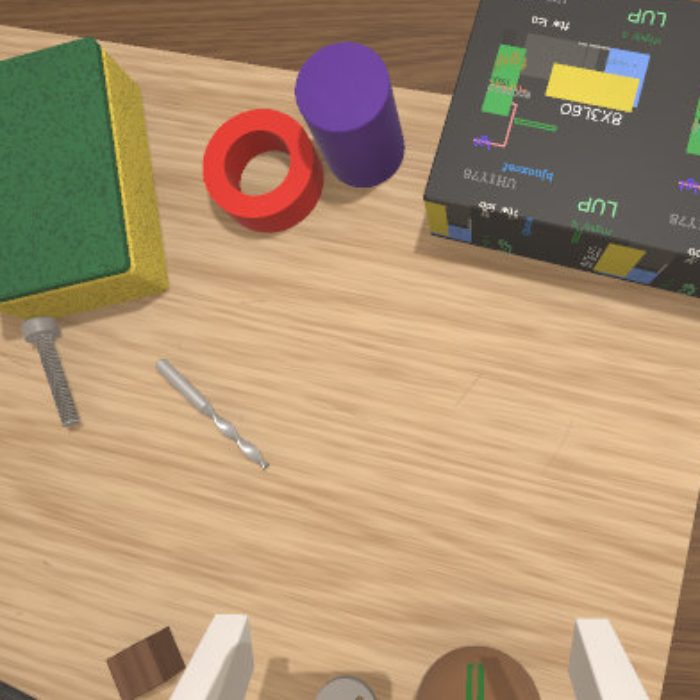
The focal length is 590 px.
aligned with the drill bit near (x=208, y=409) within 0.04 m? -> No
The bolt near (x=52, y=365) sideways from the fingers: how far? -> 17.3 cm left, roughly.
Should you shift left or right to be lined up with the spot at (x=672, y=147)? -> For the spot at (x=672, y=147), it's right.
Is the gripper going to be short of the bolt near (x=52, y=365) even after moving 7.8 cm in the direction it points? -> Yes
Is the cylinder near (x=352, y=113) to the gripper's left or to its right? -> Should be left.
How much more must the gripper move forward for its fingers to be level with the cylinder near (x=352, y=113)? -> Approximately 16.5 cm.
